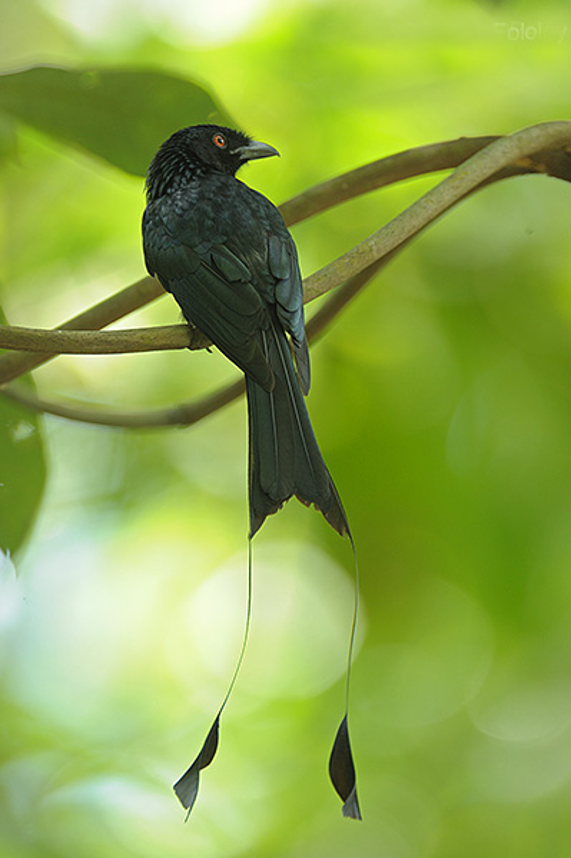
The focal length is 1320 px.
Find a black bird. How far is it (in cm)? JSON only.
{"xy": [252, 331], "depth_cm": 85.0}
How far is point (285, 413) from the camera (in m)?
0.810
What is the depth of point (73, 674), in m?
1.211
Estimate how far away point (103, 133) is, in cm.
108.9
